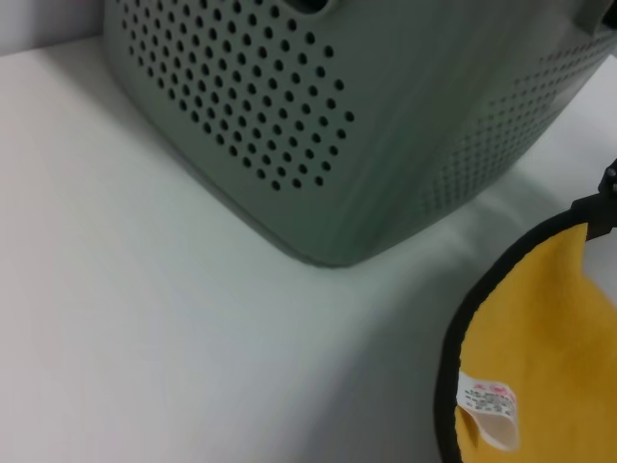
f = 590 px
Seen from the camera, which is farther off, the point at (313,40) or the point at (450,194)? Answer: The point at (450,194)
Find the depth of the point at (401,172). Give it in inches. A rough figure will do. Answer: Roughly 11 inches
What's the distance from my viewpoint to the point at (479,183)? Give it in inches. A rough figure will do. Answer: Roughly 16 inches
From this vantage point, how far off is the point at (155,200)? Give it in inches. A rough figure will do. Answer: Roughly 13 inches
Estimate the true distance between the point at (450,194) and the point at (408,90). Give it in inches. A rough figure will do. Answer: Roughly 5 inches
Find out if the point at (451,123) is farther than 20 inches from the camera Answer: No
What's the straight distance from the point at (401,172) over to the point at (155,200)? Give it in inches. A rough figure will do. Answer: Roughly 6 inches
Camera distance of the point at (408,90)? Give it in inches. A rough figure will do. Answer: Roughly 10 inches
